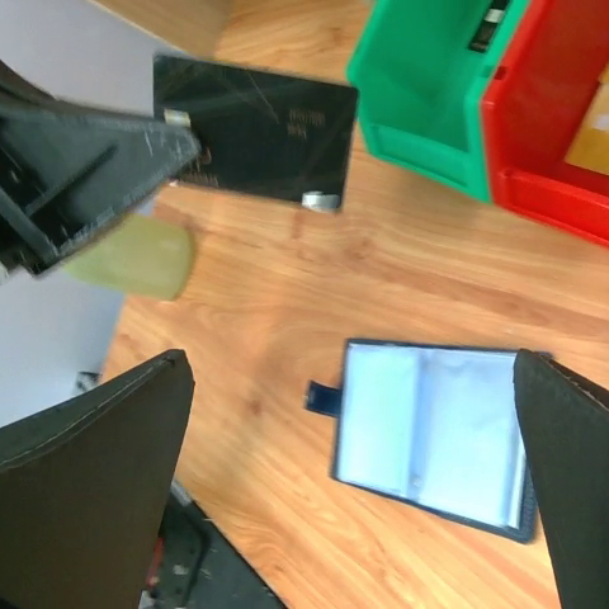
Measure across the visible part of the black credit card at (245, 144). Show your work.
Actual span ≈ 5.2 cm
Opposite edges: (237, 192), (259, 69)
Span in pixels = √((259 − 237)² + (192 − 69)²) = 125 px
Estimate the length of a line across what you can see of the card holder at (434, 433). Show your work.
Actual span ≈ 10.0 cm
Opposite edges: (417, 506), (429, 346)
Span in pixels = √((429 − 417)² + (506 − 346)²) = 160 px
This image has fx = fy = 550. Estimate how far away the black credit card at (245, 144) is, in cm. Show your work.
Depth = focal length × actual span ÷ span in pixels = 550 × 5.2 ÷ 125 = 22.9 cm
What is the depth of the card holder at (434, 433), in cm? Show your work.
Depth = focal length × actual span ÷ span in pixels = 550 × 10.0 ÷ 160 = 34.4 cm
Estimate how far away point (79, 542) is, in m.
0.09
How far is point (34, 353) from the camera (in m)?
0.73
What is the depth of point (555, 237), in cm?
31.7
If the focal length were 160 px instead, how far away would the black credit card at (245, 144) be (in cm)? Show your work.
Depth = focal length × actual span ÷ span in pixels = 160 × 5.2 ÷ 125 = 6.7 cm
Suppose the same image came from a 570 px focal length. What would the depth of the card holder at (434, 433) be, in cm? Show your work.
Depth = focal length × actual span ÷ span in pixels = 570 × 10.0 ÷ 160 = 35.6 cm
